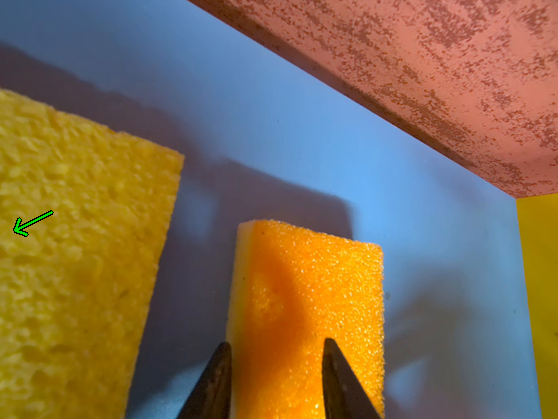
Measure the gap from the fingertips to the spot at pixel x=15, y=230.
8.2cm.
